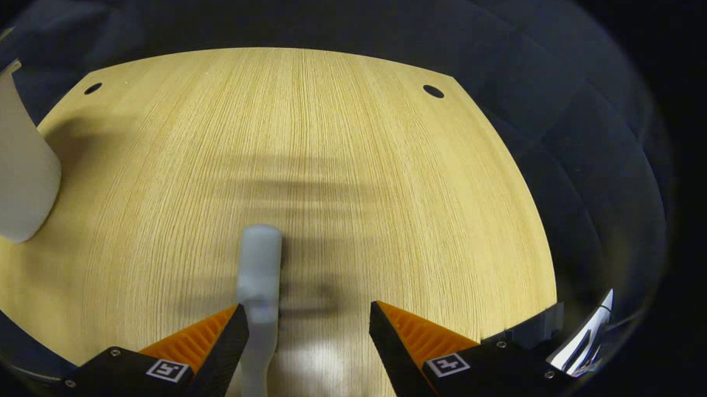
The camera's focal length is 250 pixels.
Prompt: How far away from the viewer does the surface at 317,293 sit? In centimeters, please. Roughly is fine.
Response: about 21 centimeters

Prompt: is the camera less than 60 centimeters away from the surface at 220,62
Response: yes

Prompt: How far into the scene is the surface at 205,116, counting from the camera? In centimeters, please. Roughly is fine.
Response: about 30 centimeters

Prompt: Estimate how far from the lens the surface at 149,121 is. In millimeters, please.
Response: about 271 millimeters

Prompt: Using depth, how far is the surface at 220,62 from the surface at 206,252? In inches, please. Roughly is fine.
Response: about 18 inches

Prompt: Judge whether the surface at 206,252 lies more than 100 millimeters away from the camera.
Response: yes

